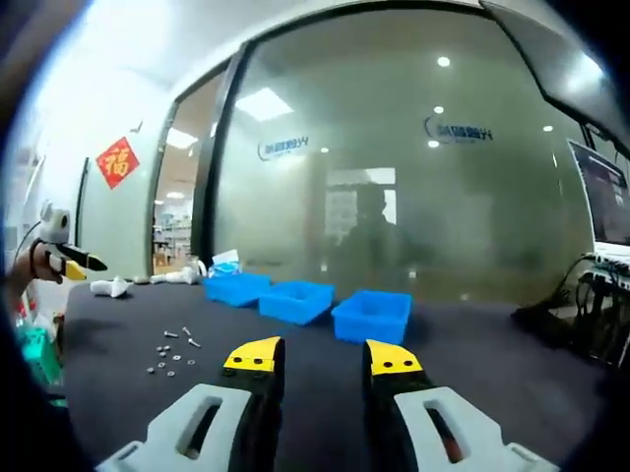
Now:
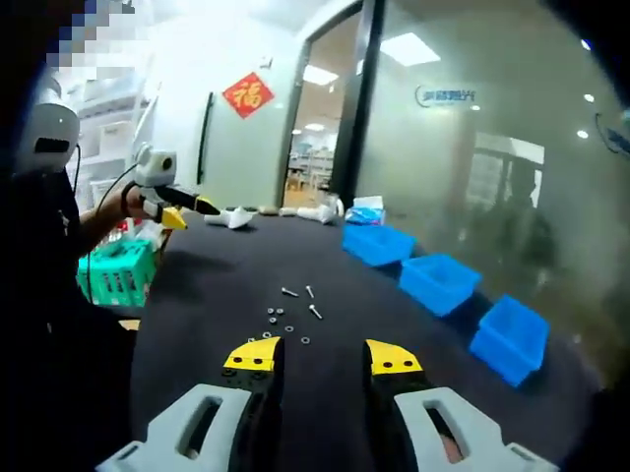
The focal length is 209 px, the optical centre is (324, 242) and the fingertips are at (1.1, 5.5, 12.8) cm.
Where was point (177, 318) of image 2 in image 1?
[92, 367]
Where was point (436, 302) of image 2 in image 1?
[297, 314]
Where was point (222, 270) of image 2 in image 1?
[115, 329]
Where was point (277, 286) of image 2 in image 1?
[160, 331]
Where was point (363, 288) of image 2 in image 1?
[232, 320]
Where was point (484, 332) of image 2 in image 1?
[342, 318]
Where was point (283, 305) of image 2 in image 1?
[168, 343]
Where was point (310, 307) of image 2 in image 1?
[189, 341]
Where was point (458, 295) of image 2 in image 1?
[317, 304]
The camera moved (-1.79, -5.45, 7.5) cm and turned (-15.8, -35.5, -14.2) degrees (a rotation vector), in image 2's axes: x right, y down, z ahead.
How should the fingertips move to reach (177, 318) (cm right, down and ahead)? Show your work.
Match in image 1: (92, 367)
Lens distortion: too large to triangulate
Depth ≈ 19.6 cm
Right of the camera ≈ -17.9 cm
Down from the camera ≈ 9.2 cm
From the fingertips = (right, down, depth) − fingertips = (-17.9, 9.2, 19.6) − (1.1, 5.5, 12.8) = (-19.0, 3.7, 6.8) cm
Would closing now pinch that exact spot? no
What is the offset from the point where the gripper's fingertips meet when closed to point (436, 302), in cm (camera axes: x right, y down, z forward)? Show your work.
Match in image 1: (297, 314)
Lens distortion: too large to triangulate
Depth ≈ 29.3 cm
Right of the camera ≈ 18.0 cm
Down from the camera ≈ 9.6 cm
From the fingertips = (right, down, depth) − fingertips = (18.0, 9.6, 29.3) − (1.1, 5.5, 12.8) = (16.9, 4.1, 16.5) cm
Would closing now pinch that exact spot? no
